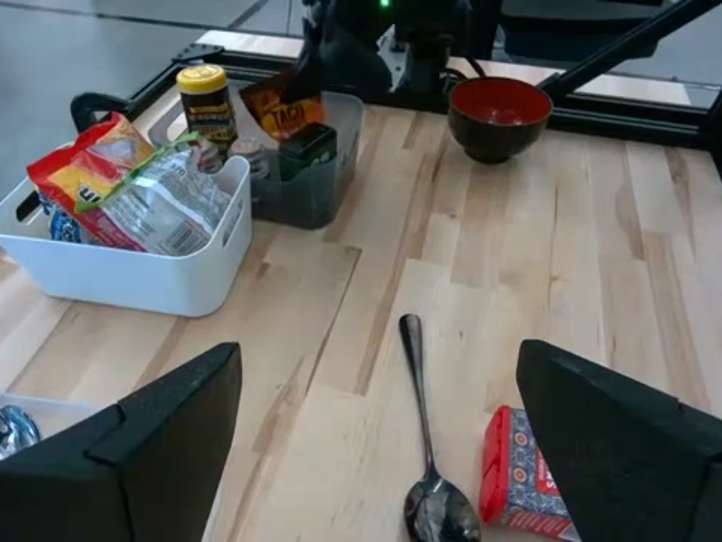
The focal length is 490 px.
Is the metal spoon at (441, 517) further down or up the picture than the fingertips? down
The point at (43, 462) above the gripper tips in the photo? no
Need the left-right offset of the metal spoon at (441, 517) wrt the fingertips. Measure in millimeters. 54 right
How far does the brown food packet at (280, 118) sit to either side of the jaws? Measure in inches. 2.7 left
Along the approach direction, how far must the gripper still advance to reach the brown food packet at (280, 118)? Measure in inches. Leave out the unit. 16.7
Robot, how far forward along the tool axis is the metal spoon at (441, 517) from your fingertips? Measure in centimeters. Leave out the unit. 13.3
